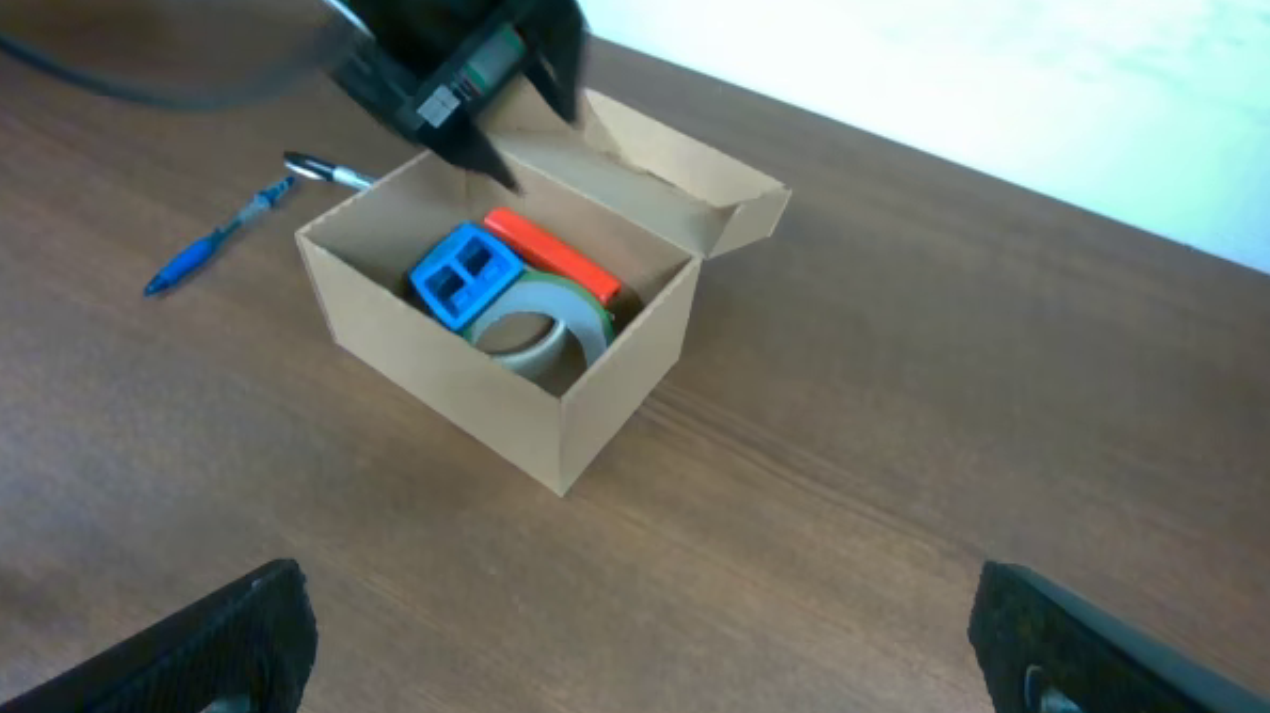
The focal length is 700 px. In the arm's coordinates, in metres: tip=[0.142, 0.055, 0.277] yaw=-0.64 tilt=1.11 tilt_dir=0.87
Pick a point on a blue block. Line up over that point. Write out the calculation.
Blue block: pixel (468, 270)
Spot straight below the gripper: below the image
Error right in the image: about -0.085 m
Error up in the image: about 0.255 m
Image right, in the arm's axes = (cos(yaw), sin(yaw)) = (cos(-0.64), sin(-0.64)) = (0.802, -0.597)
Image up, in the arm's axes = (-sin(yaw), cos(yaw)) = (0.597, 0.802)
Move = error right * image right + error up * image up = -0.085 * (0.802, -0.597) + 0.255 * (0.597, 0.802) = (0.084, 0.255) m
Goal = tip + move = (0.142, 0.055) + (0.084, 0.255) = (0.226, 0.310) m
Length of the move = sqrt(0.084^2 + 0.255^2) = 0.268 m
Lined up before moving (within 0.02 m)? 0.268 >= 0.02, so no
